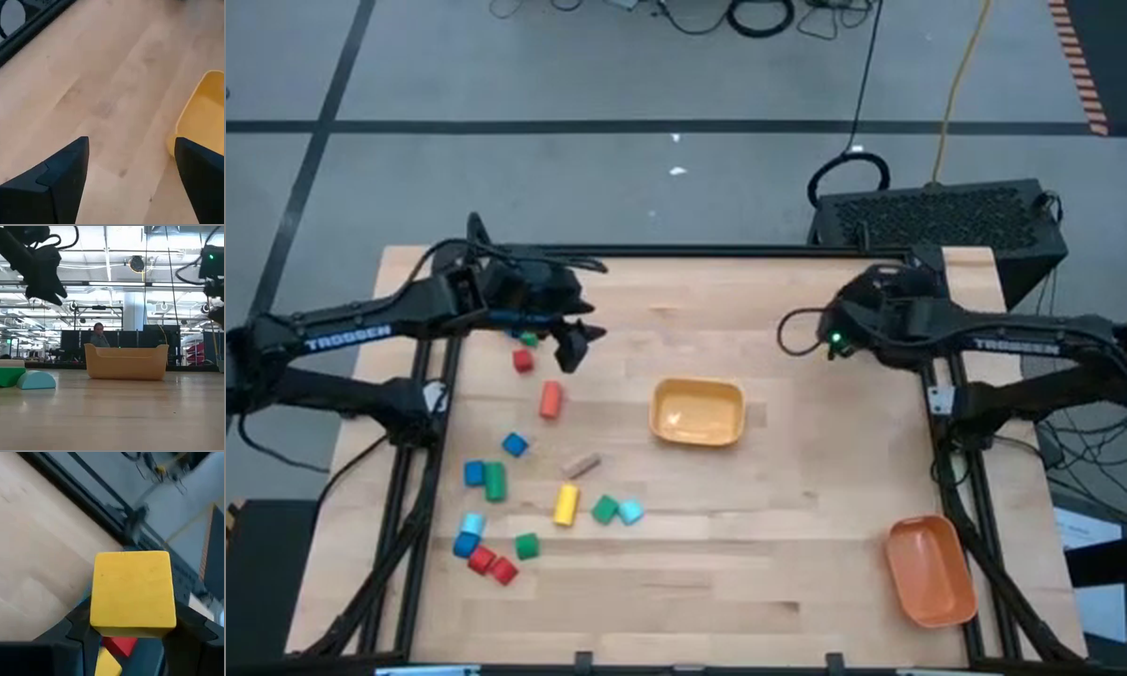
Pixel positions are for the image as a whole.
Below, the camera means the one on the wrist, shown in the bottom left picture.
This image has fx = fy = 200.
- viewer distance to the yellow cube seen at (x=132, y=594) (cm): 8.0
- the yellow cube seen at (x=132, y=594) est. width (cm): 3.3
